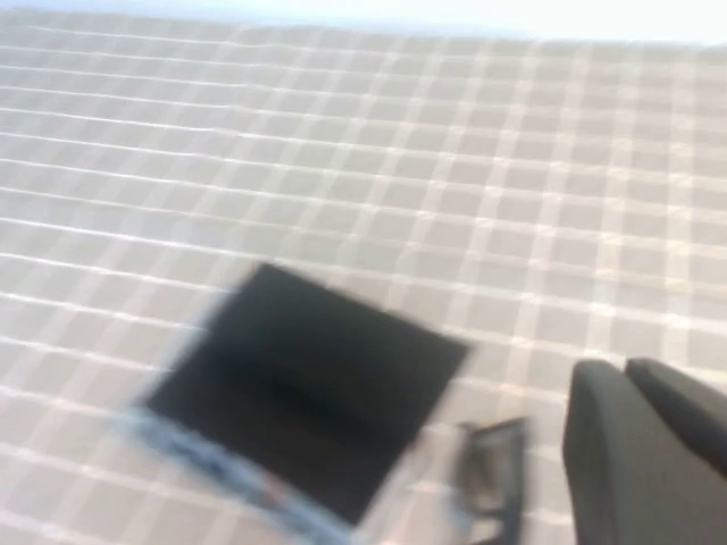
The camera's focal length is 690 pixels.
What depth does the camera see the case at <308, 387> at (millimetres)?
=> 411 mm
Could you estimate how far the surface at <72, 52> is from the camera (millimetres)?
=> 789 mm
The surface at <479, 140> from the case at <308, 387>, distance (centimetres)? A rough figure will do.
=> 31 cm
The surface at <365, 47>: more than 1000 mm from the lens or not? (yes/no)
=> no
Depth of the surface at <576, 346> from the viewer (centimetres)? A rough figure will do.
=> 46 cm
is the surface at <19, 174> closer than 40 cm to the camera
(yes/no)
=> no
